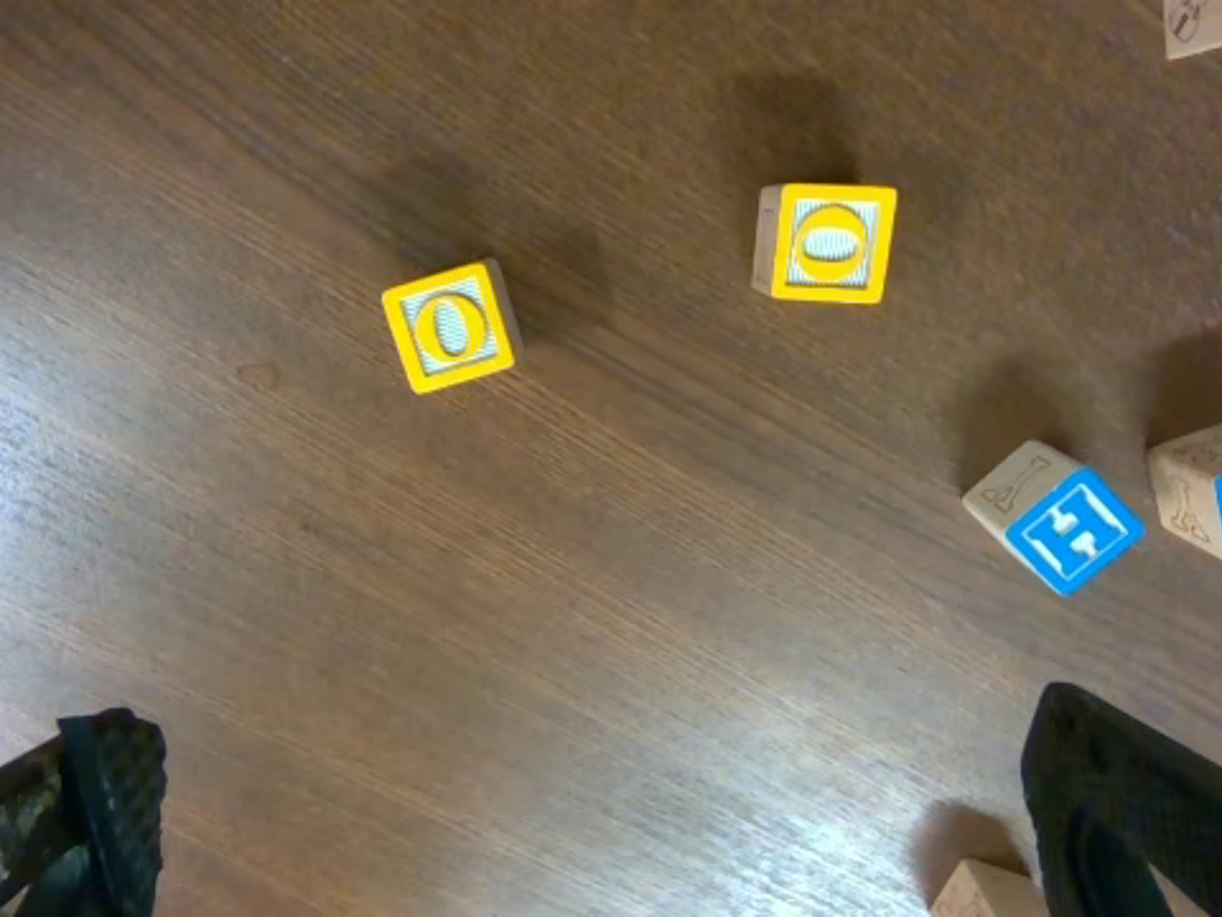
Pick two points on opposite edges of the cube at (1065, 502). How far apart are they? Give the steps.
Real size ≈ 3.1 cm
Edge pixels: (1015, 554), (1094, 474)
Size in pixels = √((1094 - 1015)² + (554 - 474)²) = 112 px
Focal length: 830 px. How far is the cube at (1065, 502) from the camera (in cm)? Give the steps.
Depth = focal length × real size / size in pixels = 830 × 3.1 / 112 = 23.0 cm
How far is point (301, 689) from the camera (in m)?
0.300
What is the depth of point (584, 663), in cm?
29.2
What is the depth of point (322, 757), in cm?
30.8
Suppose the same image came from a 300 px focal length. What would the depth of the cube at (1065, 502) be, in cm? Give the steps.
Depth = focal length × real size / size in pixels = 300 × 3.1 / 112 = 8.3 cm
